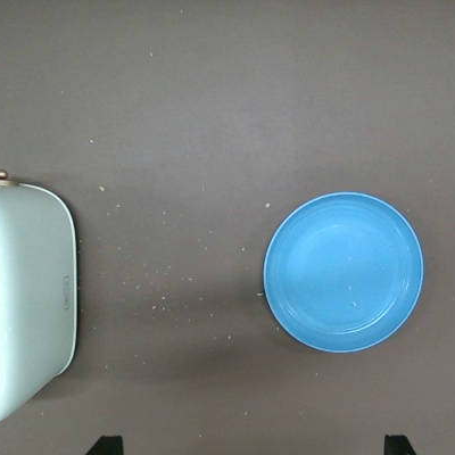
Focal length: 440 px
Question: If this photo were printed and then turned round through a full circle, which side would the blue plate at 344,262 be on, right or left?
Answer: right

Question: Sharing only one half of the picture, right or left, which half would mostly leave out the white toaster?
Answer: right

